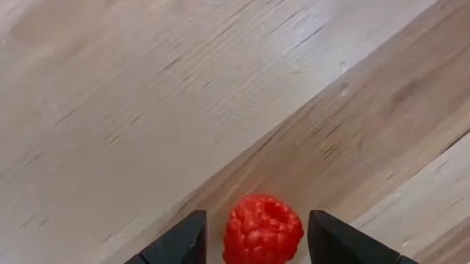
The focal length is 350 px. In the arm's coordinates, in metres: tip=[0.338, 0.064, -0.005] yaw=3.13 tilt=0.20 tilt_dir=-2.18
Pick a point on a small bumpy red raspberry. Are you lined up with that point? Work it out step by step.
Small bumpy red raspberry: at (261, 236)
Where the gripper would land: (264, 228)
Gap right in the picture ≈ -0.002 m
Gap up in the picture ≈ 0.000 m
Picture right, in the arm's axes = (cos(yaw), sin(yaw)) = (cos(3.13), sin(3.13)) = (-1.000, 0.012)
Picture up, in the arm's axes = (-sin(yaw), cos(yaw)) = (-0.012, -1.000)
Move = gap right × picture right + gap up × picture up = -0.002 × (-1.000, 0.012) + 0.000 × (-0.012, -1.000) = (0.002, 0.000) m
Goal = tip + move = (0.338, 0.064) + (0.002, 0.000) = (0.340, 0.064) m
Length of the move = √(0.002² + 0.000²) = 0.002 m
Lined up (within 0.02 m)? 0.002 < 0.02, so yes
